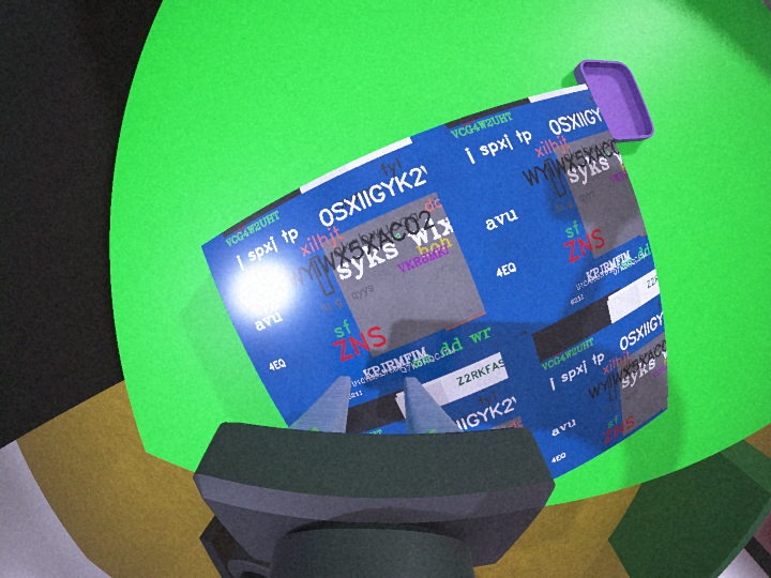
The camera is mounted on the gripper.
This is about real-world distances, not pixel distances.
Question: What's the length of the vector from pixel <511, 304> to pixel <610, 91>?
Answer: 18.8 cm

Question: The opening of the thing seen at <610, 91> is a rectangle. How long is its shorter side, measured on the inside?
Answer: 5.1 cm

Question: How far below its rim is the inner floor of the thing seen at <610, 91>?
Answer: 0.9 cm

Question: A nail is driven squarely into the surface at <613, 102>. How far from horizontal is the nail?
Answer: 90 deg

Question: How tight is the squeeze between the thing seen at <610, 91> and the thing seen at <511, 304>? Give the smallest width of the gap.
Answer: 2.1 cm

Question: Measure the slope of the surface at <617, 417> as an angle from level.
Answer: 0 deg

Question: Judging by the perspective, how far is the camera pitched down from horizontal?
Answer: 81 deg

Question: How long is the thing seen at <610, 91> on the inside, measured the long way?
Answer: 6.0 cm

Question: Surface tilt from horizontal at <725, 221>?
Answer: 0 deg

